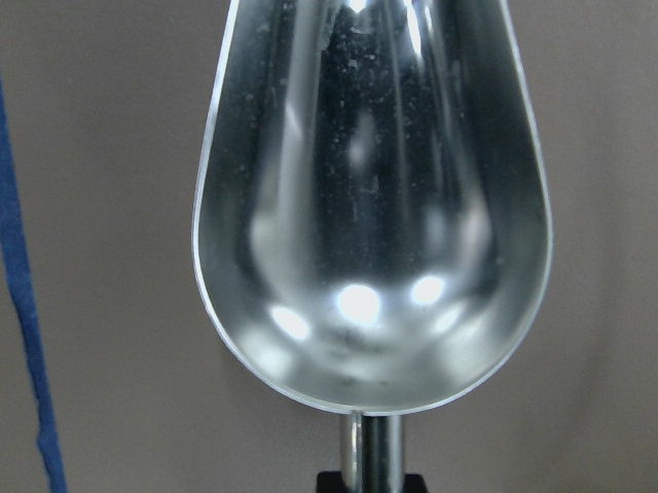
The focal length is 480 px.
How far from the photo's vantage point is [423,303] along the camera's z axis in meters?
0.158

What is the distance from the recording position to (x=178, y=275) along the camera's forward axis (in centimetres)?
19.2

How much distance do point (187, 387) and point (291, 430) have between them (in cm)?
4.9

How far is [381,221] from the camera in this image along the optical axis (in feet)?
0.528

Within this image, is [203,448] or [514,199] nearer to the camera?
[514,199]

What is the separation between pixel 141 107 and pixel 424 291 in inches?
4.91

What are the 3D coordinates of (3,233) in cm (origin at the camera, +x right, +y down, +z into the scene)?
(-12.7, -0.4, 18.4)

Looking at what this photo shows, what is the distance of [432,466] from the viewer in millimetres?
217

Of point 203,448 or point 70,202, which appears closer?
point 70,202

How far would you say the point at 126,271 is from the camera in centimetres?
19.0

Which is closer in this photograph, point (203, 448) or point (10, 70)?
point (10, 70)

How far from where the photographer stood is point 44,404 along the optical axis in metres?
0.198

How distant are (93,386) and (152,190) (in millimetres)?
87

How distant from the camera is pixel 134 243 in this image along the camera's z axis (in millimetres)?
188

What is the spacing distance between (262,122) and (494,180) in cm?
8.2

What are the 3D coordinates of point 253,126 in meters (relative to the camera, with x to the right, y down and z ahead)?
(-0.026, -0.040, 0.160)

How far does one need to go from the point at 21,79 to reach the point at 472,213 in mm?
171

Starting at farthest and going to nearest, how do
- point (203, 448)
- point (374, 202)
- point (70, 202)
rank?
point (203, 448)
point (70, 202)
point (374, 202)

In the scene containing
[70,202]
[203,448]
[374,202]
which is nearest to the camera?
[374,202]

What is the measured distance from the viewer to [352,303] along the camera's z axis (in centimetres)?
15.7

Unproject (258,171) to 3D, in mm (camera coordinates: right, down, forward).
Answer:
(-24, -25, 160)

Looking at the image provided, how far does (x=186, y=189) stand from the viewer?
0.610 feet
